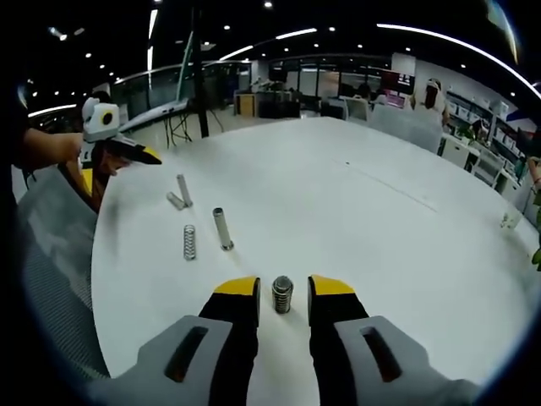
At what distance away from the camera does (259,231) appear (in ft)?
0.786

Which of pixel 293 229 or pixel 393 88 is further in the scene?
pixel 393 88

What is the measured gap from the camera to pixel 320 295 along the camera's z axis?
7.9 centimetres

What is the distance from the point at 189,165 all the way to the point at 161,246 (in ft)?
0.903

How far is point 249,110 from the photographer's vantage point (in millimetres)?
4738

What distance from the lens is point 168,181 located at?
35.7 cm

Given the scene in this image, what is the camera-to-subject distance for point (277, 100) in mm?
4686

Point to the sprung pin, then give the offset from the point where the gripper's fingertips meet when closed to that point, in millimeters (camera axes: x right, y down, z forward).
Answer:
(281,293), offset (-1, 7, -6)

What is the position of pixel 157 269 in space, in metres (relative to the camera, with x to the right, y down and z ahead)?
(-0.150, 0.088, 0.176)

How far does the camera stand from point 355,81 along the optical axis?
13.293 feet

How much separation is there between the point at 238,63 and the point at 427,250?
6.480m

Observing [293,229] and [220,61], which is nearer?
[293,229]

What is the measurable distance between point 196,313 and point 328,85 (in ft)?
19.477

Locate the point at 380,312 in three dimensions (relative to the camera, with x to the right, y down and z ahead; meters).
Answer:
(0.108, 0.118, 0.136)

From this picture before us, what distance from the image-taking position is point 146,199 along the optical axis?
299mm

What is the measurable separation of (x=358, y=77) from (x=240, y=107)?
12.068 feet

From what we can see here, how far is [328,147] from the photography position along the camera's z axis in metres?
0.535
